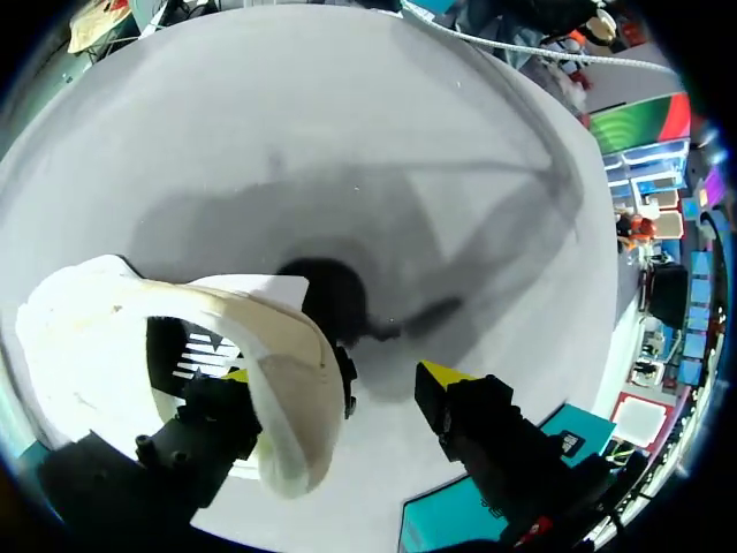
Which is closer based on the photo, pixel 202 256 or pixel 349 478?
pixel 202 256

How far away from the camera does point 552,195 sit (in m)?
0.240

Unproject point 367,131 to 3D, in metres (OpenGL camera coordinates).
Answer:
(0.006, 0.111, -0.165)

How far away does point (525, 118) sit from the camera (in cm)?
22.9

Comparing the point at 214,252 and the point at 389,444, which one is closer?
the point at 214,252

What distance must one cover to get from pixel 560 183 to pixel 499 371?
0.282m

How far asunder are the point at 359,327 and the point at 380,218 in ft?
0.258

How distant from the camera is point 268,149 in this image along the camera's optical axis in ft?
0.478

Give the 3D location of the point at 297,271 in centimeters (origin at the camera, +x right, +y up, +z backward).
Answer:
(-4.1, 0.3, -15.5)

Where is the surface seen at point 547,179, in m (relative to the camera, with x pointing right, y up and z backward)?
(0.253, 0.131, -0.237)

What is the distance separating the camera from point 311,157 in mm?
154

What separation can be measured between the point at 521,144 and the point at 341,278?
275 millimetres

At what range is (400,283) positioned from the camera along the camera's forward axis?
0.176 metres

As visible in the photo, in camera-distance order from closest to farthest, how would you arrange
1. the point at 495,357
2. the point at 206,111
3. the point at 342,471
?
1. the point at 206,111
2. the point at 342,471
3. the point at 495,357

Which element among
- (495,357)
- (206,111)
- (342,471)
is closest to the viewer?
(206,111)

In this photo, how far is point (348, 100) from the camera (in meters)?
0.160

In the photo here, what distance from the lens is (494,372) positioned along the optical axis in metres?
0.211

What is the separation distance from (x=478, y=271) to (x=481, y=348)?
0.074 metres

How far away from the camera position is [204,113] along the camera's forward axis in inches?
5.02

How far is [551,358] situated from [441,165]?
29.6 centimetres

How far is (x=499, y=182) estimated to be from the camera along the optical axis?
8.10 inches

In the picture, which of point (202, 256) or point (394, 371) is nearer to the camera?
point (202, 256)

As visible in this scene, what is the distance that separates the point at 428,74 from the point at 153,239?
0.954 feet
